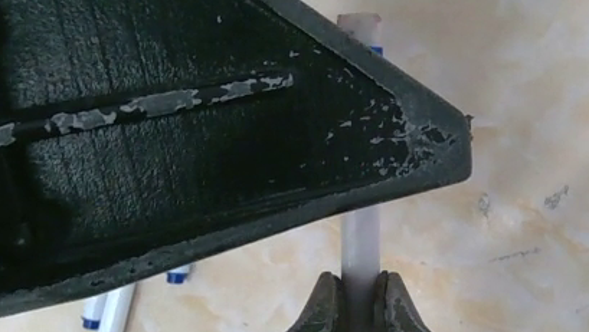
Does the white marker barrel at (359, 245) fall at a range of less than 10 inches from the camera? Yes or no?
Yes.
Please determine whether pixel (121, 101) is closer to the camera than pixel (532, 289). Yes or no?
Yes.
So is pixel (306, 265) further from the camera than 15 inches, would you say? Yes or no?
No.
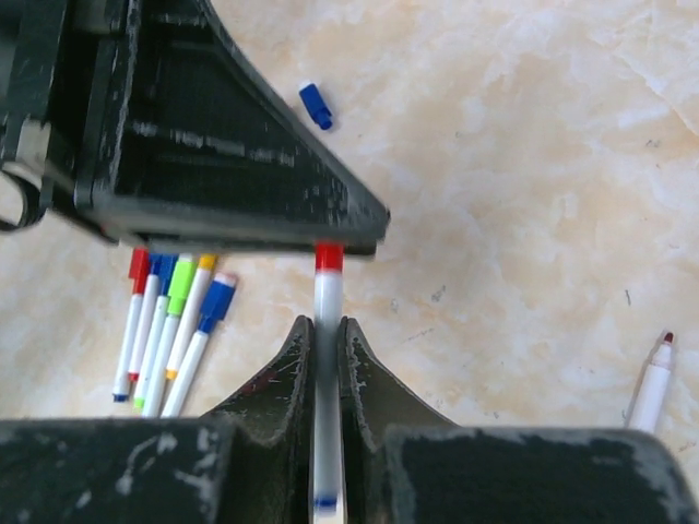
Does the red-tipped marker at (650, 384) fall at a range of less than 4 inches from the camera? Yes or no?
No.
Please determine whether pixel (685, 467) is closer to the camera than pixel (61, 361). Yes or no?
Yes.
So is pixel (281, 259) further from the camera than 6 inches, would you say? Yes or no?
Yes.
